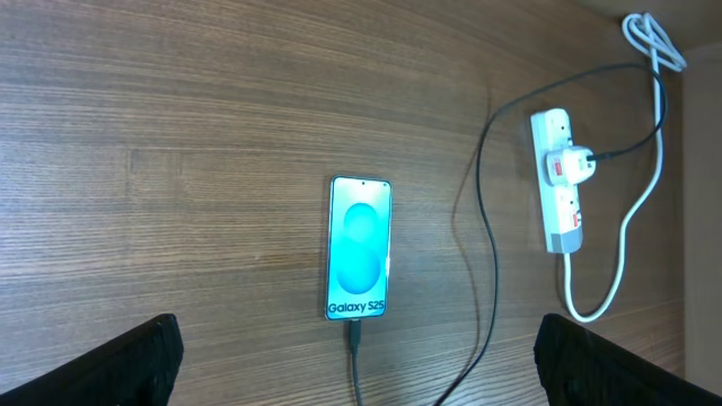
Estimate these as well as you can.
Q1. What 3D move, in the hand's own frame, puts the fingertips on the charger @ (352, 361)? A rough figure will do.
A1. Left: 10 mm, then down: 247 mm, then forward: 202 mm.

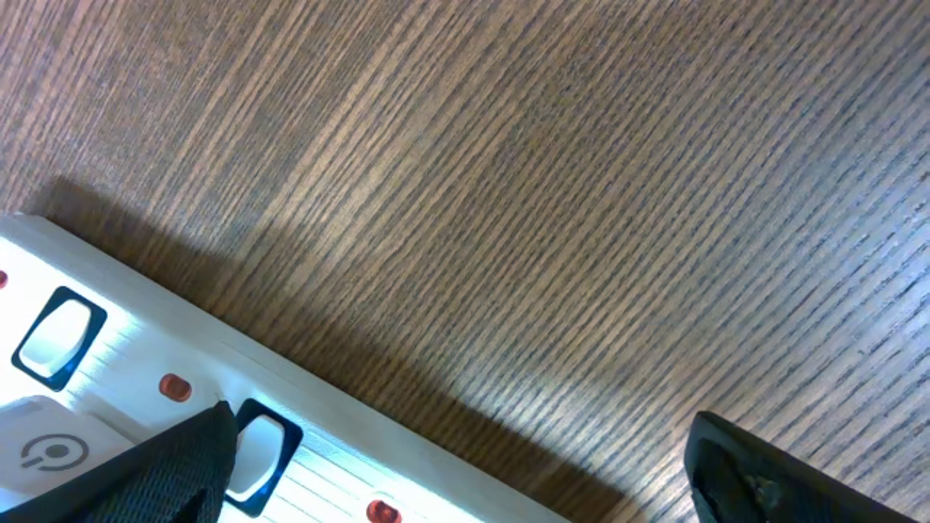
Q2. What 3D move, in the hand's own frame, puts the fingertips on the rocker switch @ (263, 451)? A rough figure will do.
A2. Left: 43 mm, then down: 9 mm, then forward: 4 mm.

